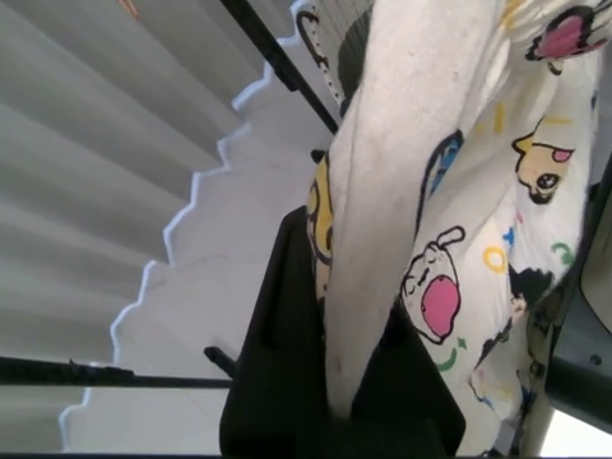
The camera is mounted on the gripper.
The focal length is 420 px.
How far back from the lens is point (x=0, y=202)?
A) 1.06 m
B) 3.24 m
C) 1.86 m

A

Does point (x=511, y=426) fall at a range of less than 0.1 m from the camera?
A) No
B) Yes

A

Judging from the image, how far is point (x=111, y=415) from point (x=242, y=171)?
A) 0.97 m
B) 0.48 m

A

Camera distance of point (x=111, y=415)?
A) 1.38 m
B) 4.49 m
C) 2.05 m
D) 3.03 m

A

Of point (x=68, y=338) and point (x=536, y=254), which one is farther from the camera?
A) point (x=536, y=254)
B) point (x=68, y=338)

B

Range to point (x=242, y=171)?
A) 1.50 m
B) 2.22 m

A

